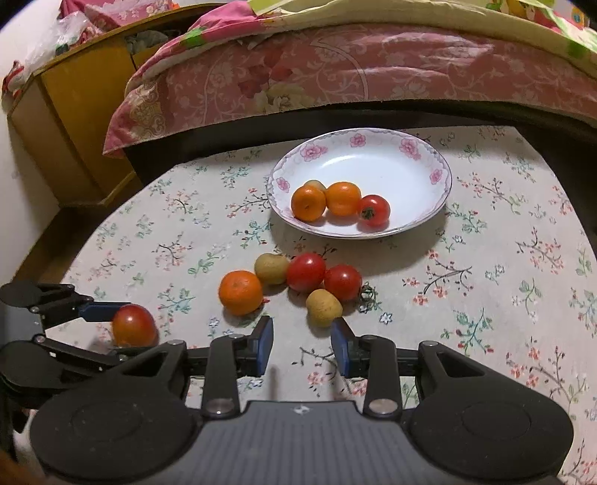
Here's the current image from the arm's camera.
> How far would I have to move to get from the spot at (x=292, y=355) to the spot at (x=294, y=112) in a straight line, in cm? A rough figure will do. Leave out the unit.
31
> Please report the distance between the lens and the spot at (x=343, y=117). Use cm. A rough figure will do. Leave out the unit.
33
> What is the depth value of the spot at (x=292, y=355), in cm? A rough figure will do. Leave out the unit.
19
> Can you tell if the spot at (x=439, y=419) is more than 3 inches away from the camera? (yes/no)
No
